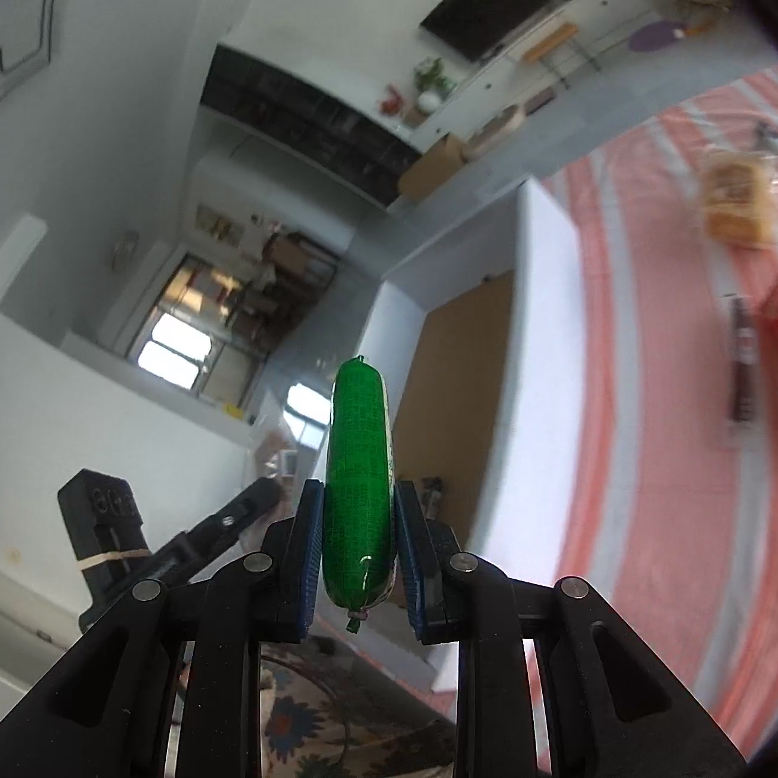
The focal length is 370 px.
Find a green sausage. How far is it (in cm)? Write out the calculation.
Position in the image: (359, 479)
Endpoints: (325, 484), (394, 484)
Size in pixels = 394 − 325 = 69 px
Actual size ≈ 2.2 cm
Depth = focal length × actual size / size in pixels = 370 × 2.2 / 69 = 11.8 cm
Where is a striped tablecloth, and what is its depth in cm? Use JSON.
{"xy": [659, 479], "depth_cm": 19.0}
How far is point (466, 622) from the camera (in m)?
0.064
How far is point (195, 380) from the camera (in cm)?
481.9
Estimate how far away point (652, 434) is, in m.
0.208
